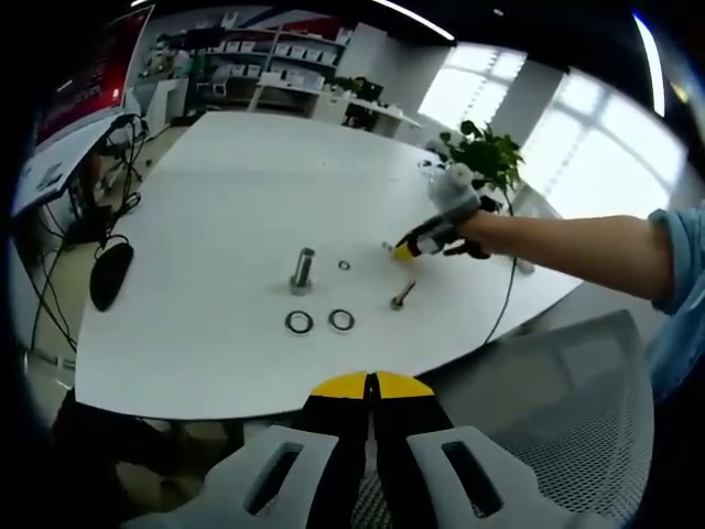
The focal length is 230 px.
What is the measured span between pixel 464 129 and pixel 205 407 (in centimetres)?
118.7

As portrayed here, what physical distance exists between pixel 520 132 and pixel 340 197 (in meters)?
3.007

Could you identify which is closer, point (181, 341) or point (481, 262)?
point (181, 341)

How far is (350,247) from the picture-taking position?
41.7 cm

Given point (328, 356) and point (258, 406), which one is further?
point (328, 356)

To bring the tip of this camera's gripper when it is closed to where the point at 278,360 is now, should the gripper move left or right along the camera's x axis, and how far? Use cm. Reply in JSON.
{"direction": "left", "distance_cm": 9.8}

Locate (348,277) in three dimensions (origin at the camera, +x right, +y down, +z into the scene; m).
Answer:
(-0.027, 0.013, 0.367)

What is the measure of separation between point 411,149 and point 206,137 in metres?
1.073

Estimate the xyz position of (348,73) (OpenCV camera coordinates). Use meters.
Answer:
(-0.377, -4.228, 3.720)

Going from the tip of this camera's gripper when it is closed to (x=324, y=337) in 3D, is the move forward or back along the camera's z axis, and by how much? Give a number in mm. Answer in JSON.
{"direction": "forward", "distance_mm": 157}

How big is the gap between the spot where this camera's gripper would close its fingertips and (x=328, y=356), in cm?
15.9

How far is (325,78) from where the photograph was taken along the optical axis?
258.6 cm

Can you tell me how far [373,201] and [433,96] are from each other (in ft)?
14.139

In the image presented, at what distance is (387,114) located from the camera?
3007 millimetres

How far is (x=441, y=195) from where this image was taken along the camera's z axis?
324 millimetres

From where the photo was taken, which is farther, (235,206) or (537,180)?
(537,180)

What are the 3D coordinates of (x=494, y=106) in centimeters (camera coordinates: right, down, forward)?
(199.4, -253.0, 256.3)

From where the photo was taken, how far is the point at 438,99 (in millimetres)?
3292

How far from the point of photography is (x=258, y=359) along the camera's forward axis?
0.230m

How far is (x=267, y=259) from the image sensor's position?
0.330 metres

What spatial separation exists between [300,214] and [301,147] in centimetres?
39.3

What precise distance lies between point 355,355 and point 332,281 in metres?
0.119

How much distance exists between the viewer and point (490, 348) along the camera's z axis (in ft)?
1.161

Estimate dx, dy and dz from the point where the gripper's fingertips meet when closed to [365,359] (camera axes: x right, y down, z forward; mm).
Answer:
(1, 65, 156)

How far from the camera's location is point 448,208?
326 mm

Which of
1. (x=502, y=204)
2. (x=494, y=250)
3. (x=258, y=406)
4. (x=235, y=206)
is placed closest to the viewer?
(x=258, y=406)

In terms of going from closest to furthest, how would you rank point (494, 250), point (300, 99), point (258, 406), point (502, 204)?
point (258, 406)
point (494, 250)
point (502, 204)
point (300, 99)
